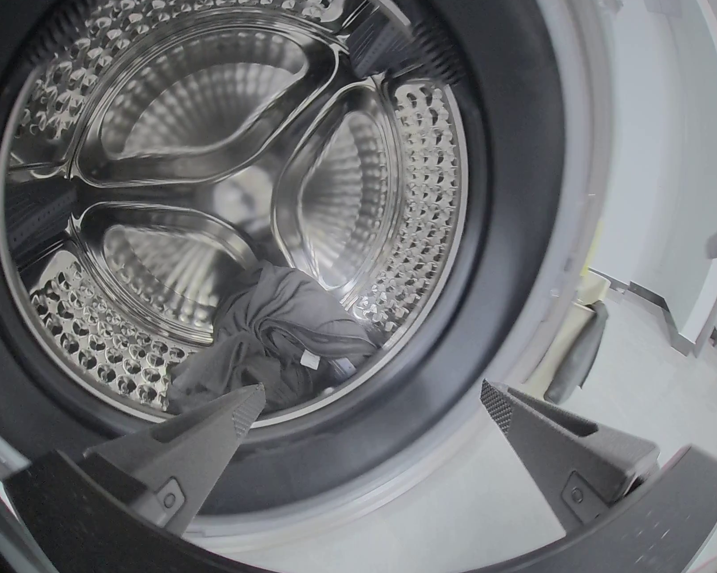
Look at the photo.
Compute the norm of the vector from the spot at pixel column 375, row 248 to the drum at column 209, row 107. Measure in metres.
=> 0.328 metres.
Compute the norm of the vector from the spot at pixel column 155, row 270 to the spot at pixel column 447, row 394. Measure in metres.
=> 0.387 metres.
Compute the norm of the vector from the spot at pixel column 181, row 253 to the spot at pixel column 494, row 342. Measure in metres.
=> 0.377 metres.
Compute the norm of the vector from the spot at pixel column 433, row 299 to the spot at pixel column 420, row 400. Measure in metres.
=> 0.083 metres.
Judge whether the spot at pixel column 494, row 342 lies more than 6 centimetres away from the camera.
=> Yes.
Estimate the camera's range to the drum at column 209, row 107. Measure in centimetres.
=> 20.9 centimetres.
